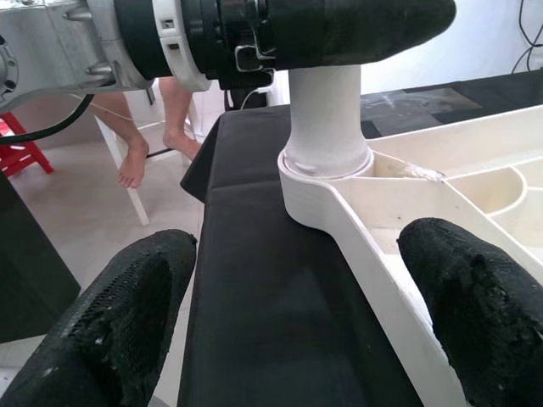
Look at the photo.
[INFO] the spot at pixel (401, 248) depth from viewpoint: 10 cm
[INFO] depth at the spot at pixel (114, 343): 6 cm
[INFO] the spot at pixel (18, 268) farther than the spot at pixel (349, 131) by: 65 cm
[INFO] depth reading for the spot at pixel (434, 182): 22 cm
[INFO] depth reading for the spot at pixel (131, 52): 16 cm
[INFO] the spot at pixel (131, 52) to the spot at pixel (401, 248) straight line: 15 cm
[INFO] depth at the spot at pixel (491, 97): 47 cm
